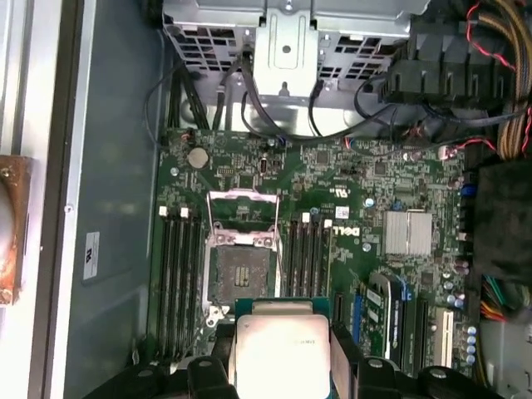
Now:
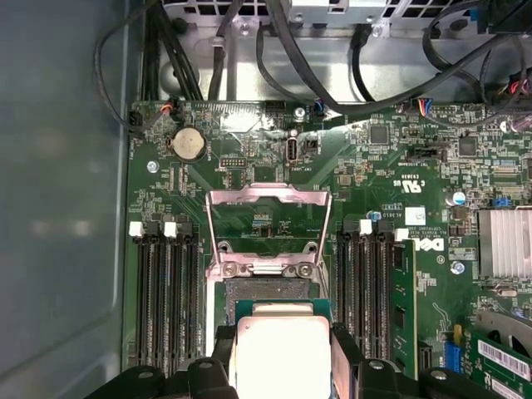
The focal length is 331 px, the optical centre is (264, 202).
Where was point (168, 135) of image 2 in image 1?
[185, 151]
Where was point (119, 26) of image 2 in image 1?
[157, 84]
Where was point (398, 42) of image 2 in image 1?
[343, 94]
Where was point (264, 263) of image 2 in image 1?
[242, 237]
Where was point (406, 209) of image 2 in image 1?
[337, 207]
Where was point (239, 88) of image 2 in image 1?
[234, 120]
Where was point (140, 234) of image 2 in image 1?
[165, 214]
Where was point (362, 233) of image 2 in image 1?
[303, 221]
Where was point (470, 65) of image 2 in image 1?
[383, 116]
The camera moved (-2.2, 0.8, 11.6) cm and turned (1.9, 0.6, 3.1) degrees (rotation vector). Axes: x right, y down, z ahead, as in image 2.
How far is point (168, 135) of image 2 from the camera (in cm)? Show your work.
Same point in image 1: (185, 151)
Lens distortion: small
With the camera's turn undone = (185, 151) rotated by (-1.9, -0.6, -3.1) degrees = (179, 166)
Parallax in y = 166 - 135 = 31 px
Pixels from centre = 166 - 202 = -36 px
Depth = (focal length · move down - pixels from centre · move ahead) / parallax = (331 · 0.8 - (-36) · 11.6) / 31 = (264.8 - (-417.6)) / 31 = 682.4 / 31 = 22.0 cm
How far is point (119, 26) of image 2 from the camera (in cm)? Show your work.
Same point in image 1: (157, 84)
Lens distortion: small
With the camera's turn undone = (157, 84) rotated by (-1.9, -0.6, -3.1) degrees = (148, 102)
Parallax in y = 102 - 26 = 76 px
Pixels from centre = 102 - 202 = -100 px
Depth = (focal length · move down - pixels from centre · move ahead) / parallax = (331 · 0.8 - (-100) · 11.6) / 76 = (264.8 - (-1160)) / 76 = 1424.8 / 76 = 18.7 cm
